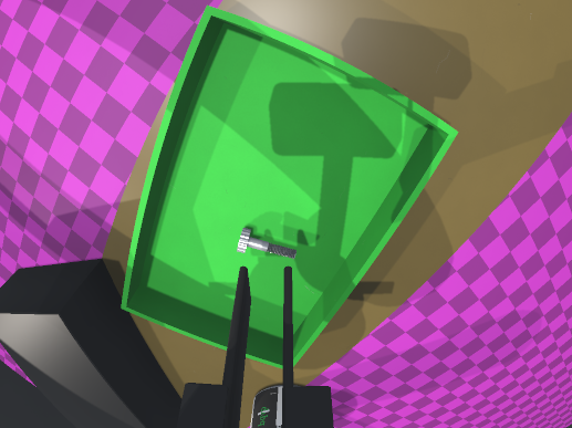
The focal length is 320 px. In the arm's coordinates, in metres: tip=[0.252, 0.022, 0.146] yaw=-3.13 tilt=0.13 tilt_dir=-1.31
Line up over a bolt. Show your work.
Bolt: at (262, 246)
Going straight down, the gripper lands at: (275, 227)
Offset right in the image ≈ -0.007 m
Offset up in the image ≈ -0.007 m
Image right, in the arm's axes = (cos(yaw), sin(yaw)) = (cos(-3.13), sin(-3.13)) = (-1.000, -0.012)
Image up, in the arm's axes = (-sin(yaw), cos(yaw)) = (0.012, -1.000)
Move = offset right * image right + offset up * image up = -0.007 * (-1.000, -0.012) + (-0.007) * (0.012, -1.000) = (0.007, 0.007) m
New position = tip + move = (0.252, 0.022) + (0.007, 0.007) = (0.259, 0.029) m
Length of the move = sqrt(0.007^2 + 0.007^2) = 0.010 m
Lined up before moving (within 0.02 m)? 0.010 < 0.02, so yes
